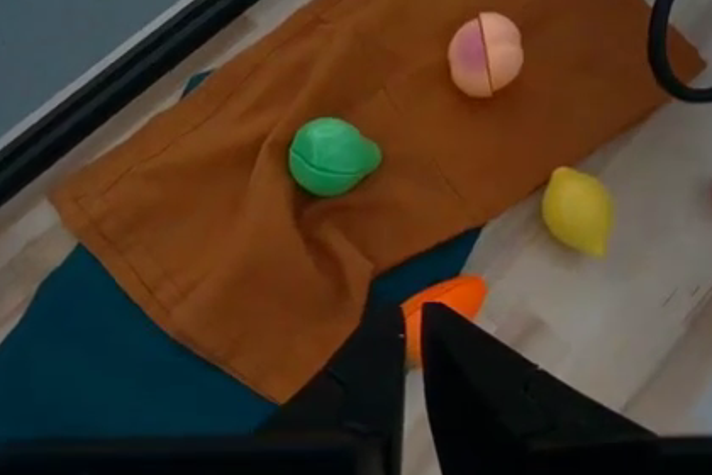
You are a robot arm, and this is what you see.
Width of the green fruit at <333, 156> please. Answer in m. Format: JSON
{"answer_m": 0.052}
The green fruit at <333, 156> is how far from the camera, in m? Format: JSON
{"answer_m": 0.342}
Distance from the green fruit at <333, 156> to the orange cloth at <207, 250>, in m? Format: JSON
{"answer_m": 0.102}
